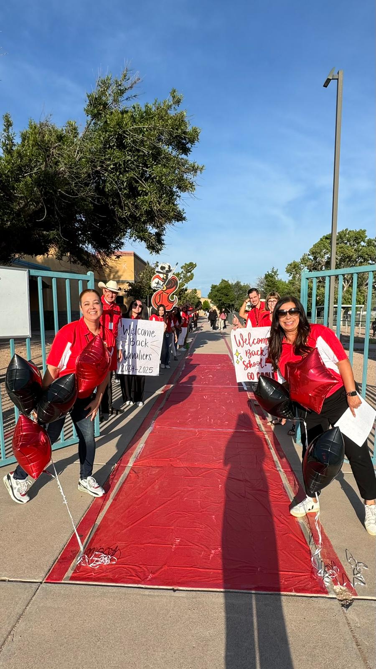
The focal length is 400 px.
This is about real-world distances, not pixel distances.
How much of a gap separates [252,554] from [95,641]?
1173 millimetres

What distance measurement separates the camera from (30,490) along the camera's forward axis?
143 inches

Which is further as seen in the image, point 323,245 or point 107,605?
point 323,245

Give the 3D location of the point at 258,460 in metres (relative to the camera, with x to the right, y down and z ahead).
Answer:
(0.78, 1.40, 4.41)

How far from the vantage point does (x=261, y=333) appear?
569 cm

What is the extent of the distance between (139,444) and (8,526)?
2001 millimetres

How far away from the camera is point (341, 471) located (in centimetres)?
411

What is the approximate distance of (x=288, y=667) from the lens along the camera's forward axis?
1.90 meters

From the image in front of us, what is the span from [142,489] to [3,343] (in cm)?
1401

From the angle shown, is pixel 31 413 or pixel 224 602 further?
pixel 31 413

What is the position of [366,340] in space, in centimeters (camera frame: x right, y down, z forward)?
(176, 6, 391)

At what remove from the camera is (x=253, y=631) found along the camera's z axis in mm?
2090

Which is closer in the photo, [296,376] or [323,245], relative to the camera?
[296,376]

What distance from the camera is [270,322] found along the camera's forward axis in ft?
19.7

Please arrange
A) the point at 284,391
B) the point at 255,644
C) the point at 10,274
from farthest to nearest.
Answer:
1. the point at 10,274
2. the point at 284,391
3. the point at 255,644

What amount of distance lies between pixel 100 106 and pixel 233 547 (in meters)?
12.0

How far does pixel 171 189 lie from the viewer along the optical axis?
469 inches

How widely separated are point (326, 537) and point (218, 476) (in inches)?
50.1

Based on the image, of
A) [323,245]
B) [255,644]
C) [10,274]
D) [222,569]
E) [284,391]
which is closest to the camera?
[255,644]

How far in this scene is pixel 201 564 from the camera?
8.68 feet

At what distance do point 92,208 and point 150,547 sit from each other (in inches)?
404

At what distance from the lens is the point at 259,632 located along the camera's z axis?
6.83ft

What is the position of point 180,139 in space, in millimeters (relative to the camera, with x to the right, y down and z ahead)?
(-220, -5889, 11977)
